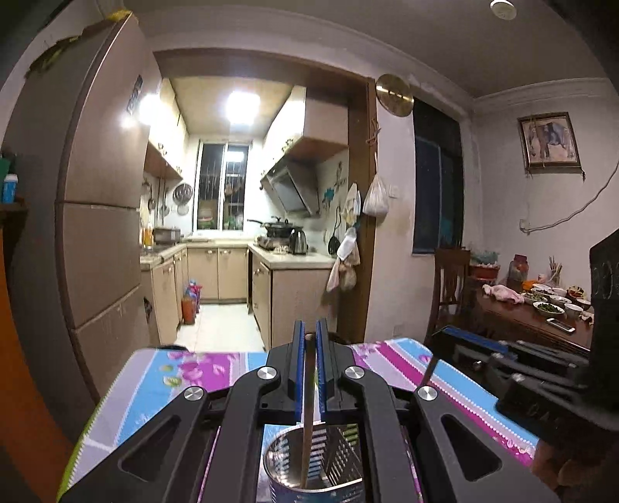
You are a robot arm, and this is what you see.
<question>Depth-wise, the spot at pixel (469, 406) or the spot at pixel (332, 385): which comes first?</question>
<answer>The spot at pixel (332, 385)</answer>
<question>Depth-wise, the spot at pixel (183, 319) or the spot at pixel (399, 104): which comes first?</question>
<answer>The spot at pixel (399, 104)</answer>
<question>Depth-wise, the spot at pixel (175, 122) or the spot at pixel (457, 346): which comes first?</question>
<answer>The spot at pixel (457, 346)</answer>
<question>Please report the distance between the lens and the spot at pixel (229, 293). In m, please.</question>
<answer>2.91 meters</answer>
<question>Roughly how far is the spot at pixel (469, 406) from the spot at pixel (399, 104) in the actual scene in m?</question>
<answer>1.81 meters</answer>
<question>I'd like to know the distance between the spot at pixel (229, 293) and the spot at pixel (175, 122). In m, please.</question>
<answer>2.16 meters</answer>
